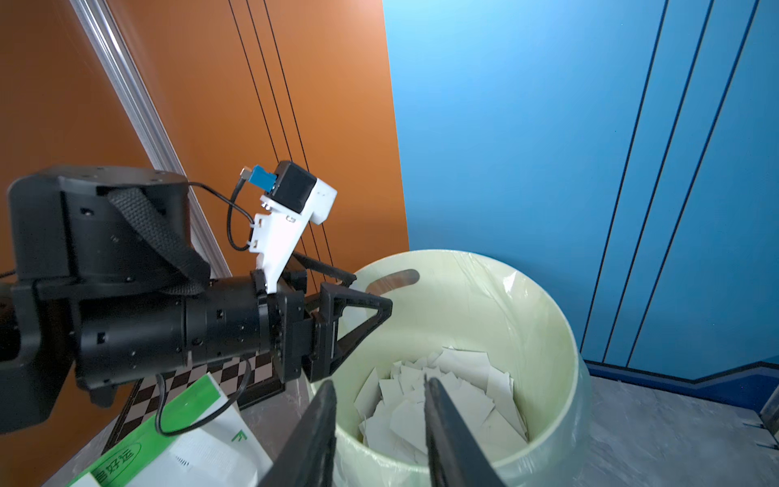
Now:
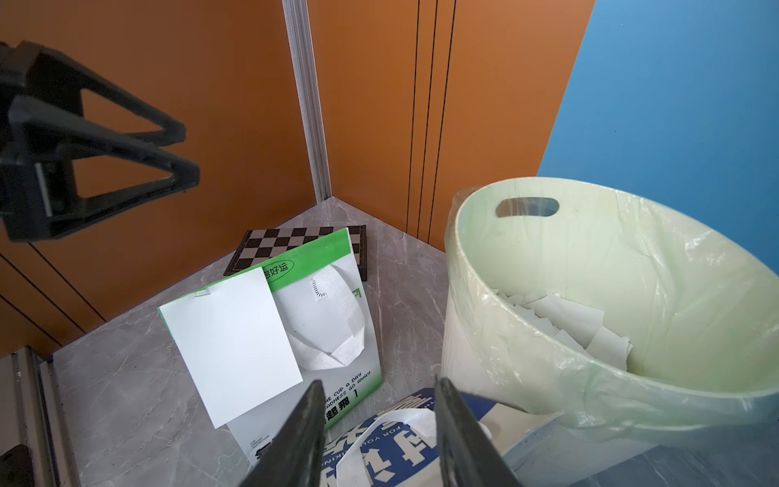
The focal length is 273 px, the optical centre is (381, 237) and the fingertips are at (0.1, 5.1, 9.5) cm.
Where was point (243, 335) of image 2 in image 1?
out of view
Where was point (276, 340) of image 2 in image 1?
out of view
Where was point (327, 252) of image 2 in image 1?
[187, 410]
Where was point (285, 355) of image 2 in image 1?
out of view
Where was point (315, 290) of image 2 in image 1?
[179, 461]
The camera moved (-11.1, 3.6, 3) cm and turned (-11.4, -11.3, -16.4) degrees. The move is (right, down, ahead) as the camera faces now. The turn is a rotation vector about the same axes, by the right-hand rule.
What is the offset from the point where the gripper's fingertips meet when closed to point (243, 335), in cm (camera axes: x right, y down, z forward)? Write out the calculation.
Same point in image 1: out of view, so can't triangulate
Estimated depth ≈ 27.4 cm
Right of the camera ≈ -13.9 cm
Down from the camera ≈ 9.1 cm
Offset = (right, down, depth) - fingertips = (-13.9, 9.1, 27.4) - (0.1, 5.1, 9.5) = (-14.0, 4.0, 17.9) cm
Is that point where the fingertips would close? no
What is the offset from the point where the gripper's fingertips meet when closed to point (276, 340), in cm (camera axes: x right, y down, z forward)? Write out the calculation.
Same point in image 1: out of view, so can't triangulate
Estimated depth ≈ 28.7 cm
Right of the camera ≈ -11.0 cm
Down from the camera ≈ 10.1 cm
Offset = (right, down, depth) - fingertips = (-11.0, 10.1, 28.7) - (0.1, 5.1, 9.5) = (-11.1, 5.0, 19.2) cm
Is that point where the fingertips would close? no
